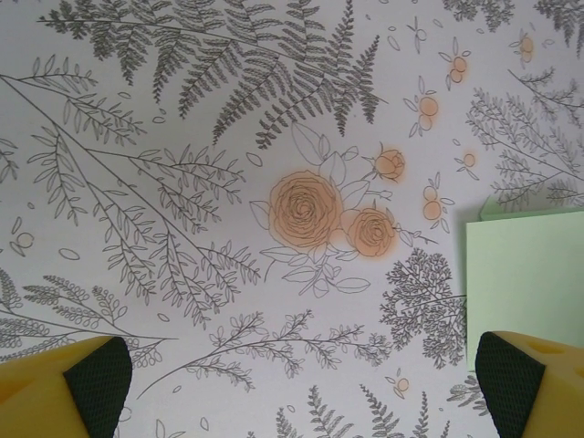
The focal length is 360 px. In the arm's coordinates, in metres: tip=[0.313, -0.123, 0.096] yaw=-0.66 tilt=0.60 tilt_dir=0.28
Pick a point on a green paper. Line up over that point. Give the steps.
Green paper: at (524, 255)
Spot straight below the gripper: (237, 295)
Offset right in the picture ≈ 0.181 m
Offset up in the picture ≈ 0.011 m
Picture right, in the arm's axes = (cos(yaw), sin(yaw)) = (cos(-0.66), sin(-0.66)) = (0.790, -0.613)
Picture up, in the arm's axes = (-sin(yaw), cos(yaw)) = (0.613, 0.790)
Move = offset right × picture right + offset up × picture up = 0.181 × (0.790, -0.613) + 0.011 × (0.613, 0.790) = (0.150, -0.102) m
Goal = tip + move = (0.313, -0.123) + (0.150, -0.102) = (0.463, -0.225) m
Distance to move = √(0.150² + (-0.102)²) = 0.181 m
Already lined up (within 0.02 m)? 0.181 ≥ 0.02, so no
